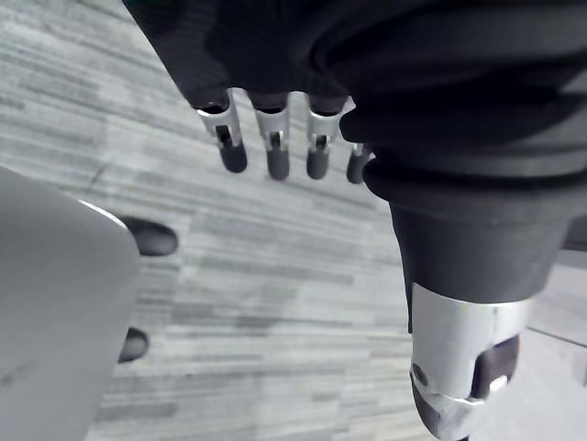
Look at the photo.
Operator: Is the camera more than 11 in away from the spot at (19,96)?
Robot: yes
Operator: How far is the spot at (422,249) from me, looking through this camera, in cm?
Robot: about 6.1 cm
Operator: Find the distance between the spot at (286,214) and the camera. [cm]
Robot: about 68.7 cm
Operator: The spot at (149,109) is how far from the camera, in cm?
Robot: about 53.5 cm
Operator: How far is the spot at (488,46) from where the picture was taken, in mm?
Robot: about 38 mm
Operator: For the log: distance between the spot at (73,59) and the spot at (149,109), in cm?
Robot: about 13.3 cm
